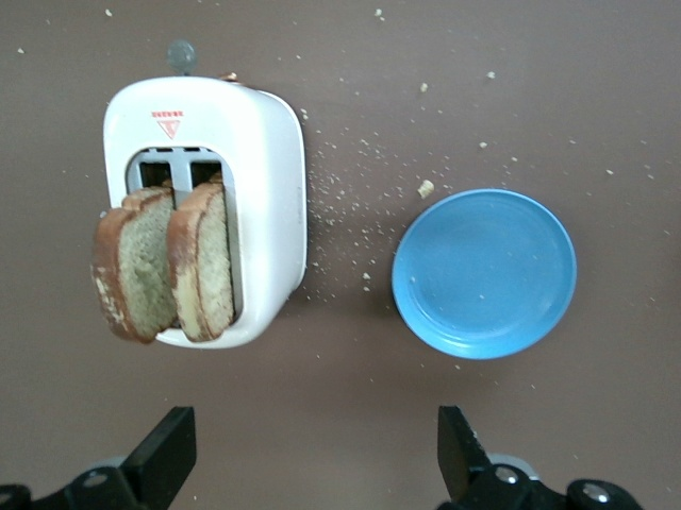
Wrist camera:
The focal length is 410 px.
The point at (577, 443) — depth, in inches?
Approximately 20.8 inches.
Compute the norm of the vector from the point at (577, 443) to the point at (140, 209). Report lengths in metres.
Roughly 0.574 metres in a straight line.
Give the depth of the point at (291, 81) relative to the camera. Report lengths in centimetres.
Around 43.6 centimetres.
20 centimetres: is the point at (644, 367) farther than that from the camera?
Yes
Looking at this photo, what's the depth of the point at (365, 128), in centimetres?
The camera is 44.3 centimetres from the point at (365, 128).
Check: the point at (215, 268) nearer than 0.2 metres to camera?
No
